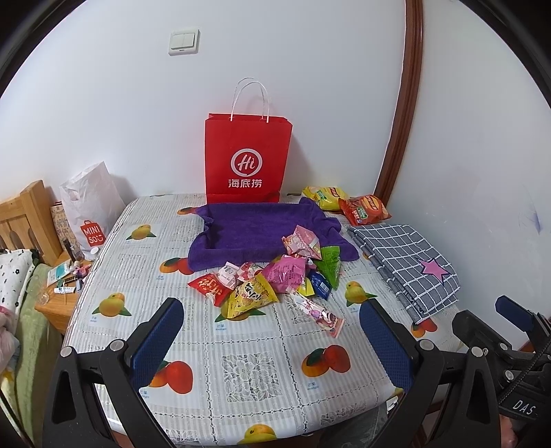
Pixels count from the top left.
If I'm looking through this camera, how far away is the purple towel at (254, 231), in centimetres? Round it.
55 cm
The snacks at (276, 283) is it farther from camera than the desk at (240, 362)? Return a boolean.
true
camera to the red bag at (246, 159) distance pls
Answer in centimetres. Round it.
54 cm
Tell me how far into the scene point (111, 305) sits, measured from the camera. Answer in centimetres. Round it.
30 cm
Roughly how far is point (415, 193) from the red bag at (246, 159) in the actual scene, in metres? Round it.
0.64 m
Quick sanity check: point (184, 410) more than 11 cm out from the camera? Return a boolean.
true
